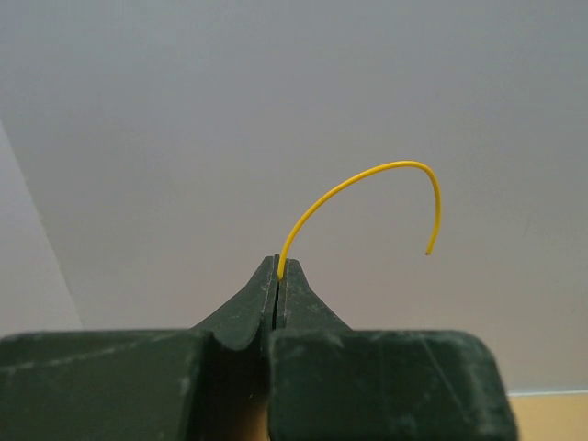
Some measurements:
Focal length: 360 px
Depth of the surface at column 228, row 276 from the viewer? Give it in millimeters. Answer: The depth is 514 millimeters.
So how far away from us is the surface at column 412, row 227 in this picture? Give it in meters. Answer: Close to 0.485 meters.
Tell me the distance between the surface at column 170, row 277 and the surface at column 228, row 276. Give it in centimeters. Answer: About 8.3 centimeters, straight-line.
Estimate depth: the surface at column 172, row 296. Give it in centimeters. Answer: The surface at column 172, row 296 sits about 52.7 centimeters away.
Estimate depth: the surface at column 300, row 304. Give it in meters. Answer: Maybe 0.093 meters.
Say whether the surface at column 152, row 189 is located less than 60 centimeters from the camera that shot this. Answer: Yes.
